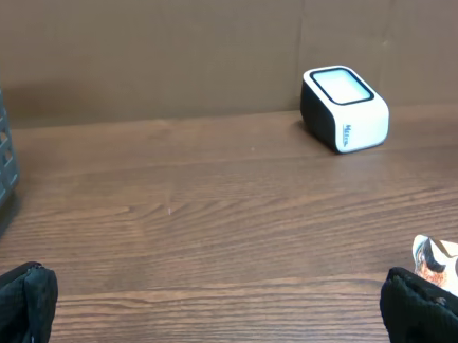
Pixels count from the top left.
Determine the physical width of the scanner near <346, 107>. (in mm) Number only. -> 125
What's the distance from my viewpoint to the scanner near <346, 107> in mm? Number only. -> 468
